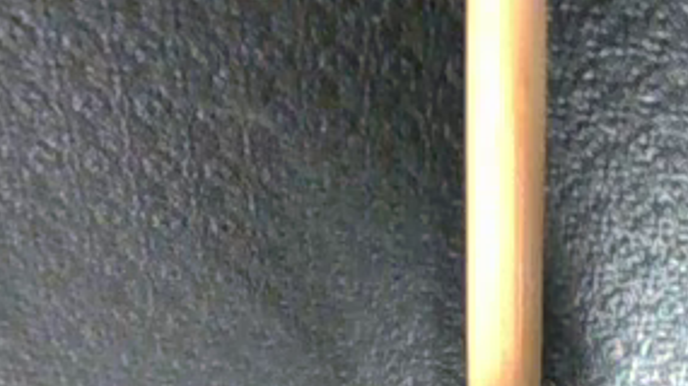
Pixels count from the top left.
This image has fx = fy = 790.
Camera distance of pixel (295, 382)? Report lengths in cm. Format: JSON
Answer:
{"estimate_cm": 10.4}
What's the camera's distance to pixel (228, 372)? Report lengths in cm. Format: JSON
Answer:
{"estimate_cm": 10.5}
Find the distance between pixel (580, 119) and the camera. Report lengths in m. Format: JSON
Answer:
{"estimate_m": 0.082}
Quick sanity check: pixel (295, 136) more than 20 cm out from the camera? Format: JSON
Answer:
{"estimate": false}
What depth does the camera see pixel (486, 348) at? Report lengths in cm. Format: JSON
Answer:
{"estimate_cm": 8.0}
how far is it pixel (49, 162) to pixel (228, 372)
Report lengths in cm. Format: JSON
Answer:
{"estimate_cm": 3.3}
